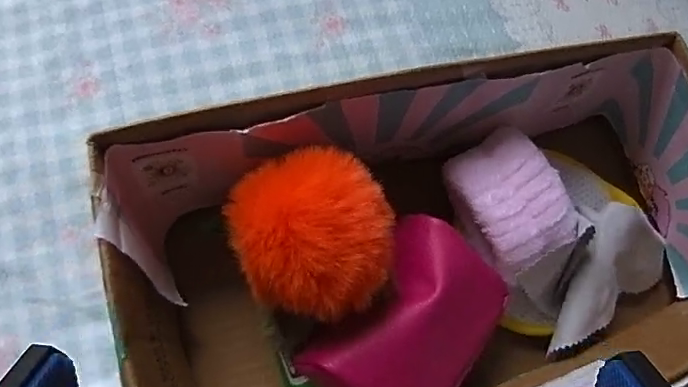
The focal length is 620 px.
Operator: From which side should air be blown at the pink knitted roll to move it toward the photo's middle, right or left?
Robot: right
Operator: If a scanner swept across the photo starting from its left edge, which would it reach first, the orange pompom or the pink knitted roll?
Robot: the orange pompom
